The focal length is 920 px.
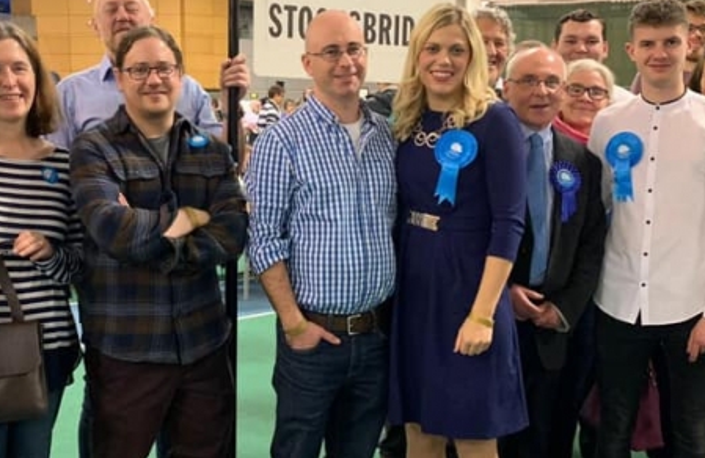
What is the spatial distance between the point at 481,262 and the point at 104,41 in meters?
1.48

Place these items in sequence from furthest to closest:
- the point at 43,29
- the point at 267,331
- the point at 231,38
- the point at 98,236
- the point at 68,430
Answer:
1. the point at 43,29
2. the point at 267,331
3. the point at 68,430
4. the point at 231,38
5. the point at 98,236

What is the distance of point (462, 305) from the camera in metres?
2.36

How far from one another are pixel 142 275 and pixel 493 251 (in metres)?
0.89

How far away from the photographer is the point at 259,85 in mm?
19820

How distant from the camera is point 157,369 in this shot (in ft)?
7.66

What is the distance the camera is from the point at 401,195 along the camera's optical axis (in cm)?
241

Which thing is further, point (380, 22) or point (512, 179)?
point (380, 22)

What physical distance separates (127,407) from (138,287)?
320 millimetres

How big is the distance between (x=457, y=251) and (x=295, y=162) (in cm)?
47

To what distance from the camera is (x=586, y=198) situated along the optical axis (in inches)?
108

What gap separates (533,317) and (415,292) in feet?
1.57

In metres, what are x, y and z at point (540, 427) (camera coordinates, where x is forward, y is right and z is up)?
(2.80, 0.57, -0.60)

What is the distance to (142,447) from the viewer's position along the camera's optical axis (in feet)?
7.79

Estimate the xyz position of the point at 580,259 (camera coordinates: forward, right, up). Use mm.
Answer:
(2750, 665, -91)

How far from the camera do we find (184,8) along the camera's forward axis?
16.9m

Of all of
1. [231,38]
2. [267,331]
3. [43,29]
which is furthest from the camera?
[43,29]

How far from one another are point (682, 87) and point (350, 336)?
1.26 m

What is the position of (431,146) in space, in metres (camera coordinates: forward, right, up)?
(2.37, 0.20, 0.21)

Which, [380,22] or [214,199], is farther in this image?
[380,22]

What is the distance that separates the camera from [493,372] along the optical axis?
2.38 metres

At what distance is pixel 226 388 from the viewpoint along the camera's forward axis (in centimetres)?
250

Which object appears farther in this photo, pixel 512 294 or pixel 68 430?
pixel 68 430
